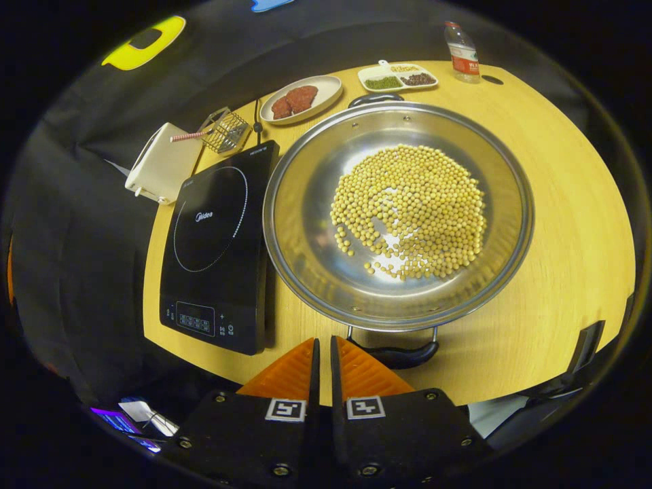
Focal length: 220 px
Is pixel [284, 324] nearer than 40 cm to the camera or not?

yes

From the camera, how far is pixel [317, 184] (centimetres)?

27.6 cm

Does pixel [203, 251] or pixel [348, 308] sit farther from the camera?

pixel [203, 251]

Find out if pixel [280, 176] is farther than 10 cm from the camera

yes

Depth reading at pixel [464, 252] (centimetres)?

18.7 cm

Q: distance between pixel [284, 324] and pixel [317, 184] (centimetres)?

21.2 cm

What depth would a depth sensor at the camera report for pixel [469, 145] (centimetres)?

18.5 cm

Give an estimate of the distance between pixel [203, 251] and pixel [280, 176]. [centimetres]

17.6 cm

